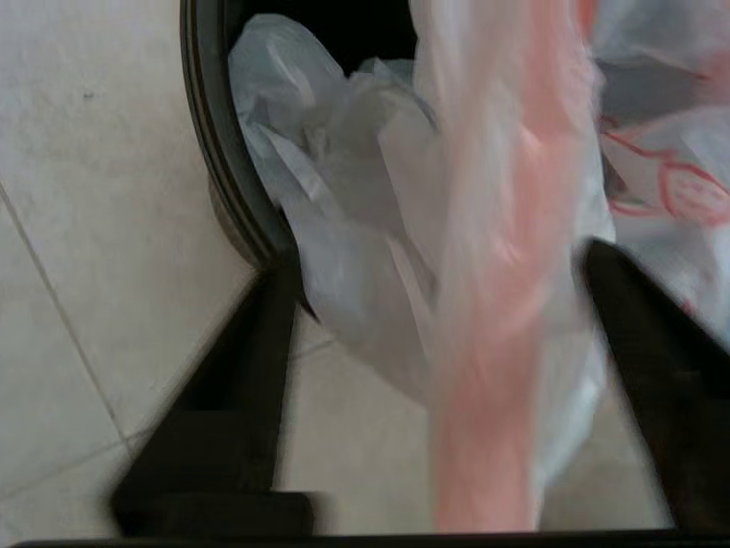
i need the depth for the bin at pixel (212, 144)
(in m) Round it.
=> I'd estimate 0.16 m.
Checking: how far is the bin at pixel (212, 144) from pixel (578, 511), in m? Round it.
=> Estimated: 0.61 m.
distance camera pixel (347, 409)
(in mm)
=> Its depth is about 462 mm.
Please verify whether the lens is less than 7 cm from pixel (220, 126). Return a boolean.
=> False
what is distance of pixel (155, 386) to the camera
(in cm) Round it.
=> It's 40 cm away.
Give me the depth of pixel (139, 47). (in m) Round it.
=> Depth: 0.39 m.
